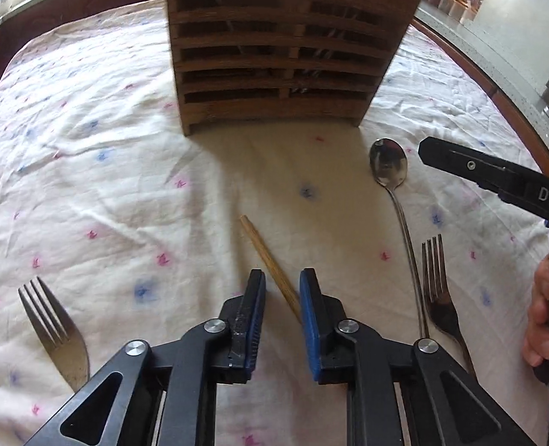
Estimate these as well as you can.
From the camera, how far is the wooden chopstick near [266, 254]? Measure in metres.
0.136 m

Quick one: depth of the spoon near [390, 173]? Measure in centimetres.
16.8 cm

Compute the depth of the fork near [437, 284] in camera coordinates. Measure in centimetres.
14.1 cm

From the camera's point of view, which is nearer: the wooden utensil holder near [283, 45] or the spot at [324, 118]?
The wooden utensil holder near [283, 45]

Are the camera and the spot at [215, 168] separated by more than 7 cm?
Yes

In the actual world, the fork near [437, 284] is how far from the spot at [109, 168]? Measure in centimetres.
22.3 cm

